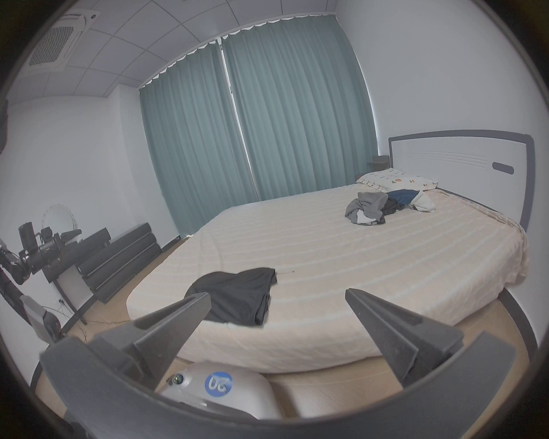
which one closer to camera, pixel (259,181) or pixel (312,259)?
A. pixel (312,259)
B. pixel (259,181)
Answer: A
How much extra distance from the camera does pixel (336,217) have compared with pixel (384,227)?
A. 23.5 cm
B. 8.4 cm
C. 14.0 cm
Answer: A
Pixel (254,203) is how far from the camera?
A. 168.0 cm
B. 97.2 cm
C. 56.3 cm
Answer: A
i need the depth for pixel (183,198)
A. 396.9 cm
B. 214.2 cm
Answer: B
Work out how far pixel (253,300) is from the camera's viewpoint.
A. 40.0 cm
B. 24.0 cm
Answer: A
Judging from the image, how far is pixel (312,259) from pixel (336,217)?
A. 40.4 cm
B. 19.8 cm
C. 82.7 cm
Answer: A
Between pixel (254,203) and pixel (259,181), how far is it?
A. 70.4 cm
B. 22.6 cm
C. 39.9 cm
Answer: C
